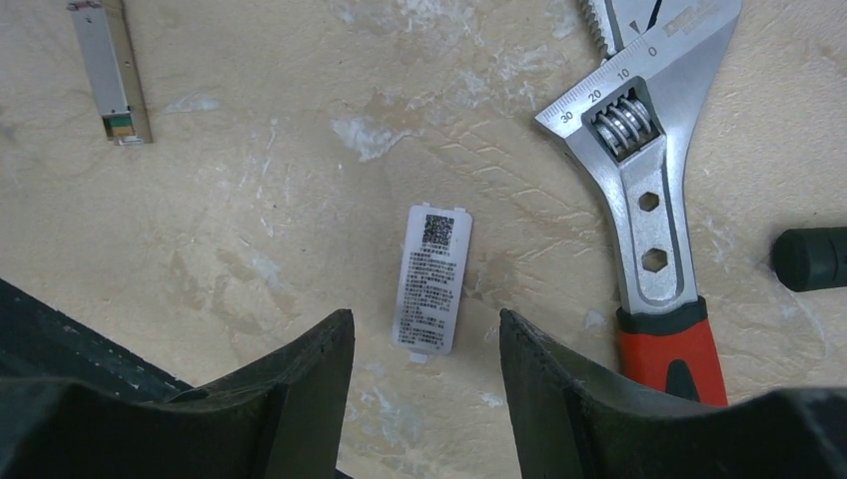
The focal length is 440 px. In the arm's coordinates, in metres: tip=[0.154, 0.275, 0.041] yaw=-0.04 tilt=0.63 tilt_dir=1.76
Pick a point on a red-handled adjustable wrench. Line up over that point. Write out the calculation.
Red-handled adjustable wrench: at (649, 200)
Where the gripper would land: (436, 300)
Error right in the image ≈ 0.073 m
Error up in the image ≈ 0.041 m
Image right, in the arm's axes = (cos(yaw), sin(yaw)) = (cos(-0.04), sin(-0.04)) = (0.999, -0.040)
Image up, in the arm's axes = (-sin(yaw), cos(yaw)) = (0.040, 0.999)
Move = error right * image right + error up * image up = 0.073 * (0.999, -0.040) + 0.041 * (0.040, 0.999) = (0.075, 0.038) m
Target = tip + move = (0.154, 0.275) + (0.075, 0.038) = (0.229, 0.313) m
Length of the move = sqrt(0.075^2 + 0.038^2) = 0.084 m
Lined up before moving (within 0.02 m)? 0.084 >= 0.02, so no
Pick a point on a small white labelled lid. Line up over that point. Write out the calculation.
Small white labelled lid: at (434, 279)
Where the gripper would land: (436, 300)
Error right in the image ≈ -0.001 m
Error up in the image ≈ 0.008 m
Image right, in the arm's axes = (cos(yaw), sin(yaw)) = (cos(-0.04), sin(-0.04)) = (0.999, -0.040)
Image up, in the arm's axes = (-sin(yaw), cos(yaw)) = (0.040, 0.999)
Move = error right * image right + error up * image up = -0.001 * (0.999, -0.040) + 0.008 * (0.040, 0.999) = (-0.001, 0.008) m
Target = tip + move = (0.154, 0.275) + (-0.001, 0.008) = (0.153, 0.283) m
Length of the move = sqrt((-0.001)^2 + 0.008^2) = 0.008 m
Lined up before moving (within 0.02 m)? 0.008 < 0.02, so yes
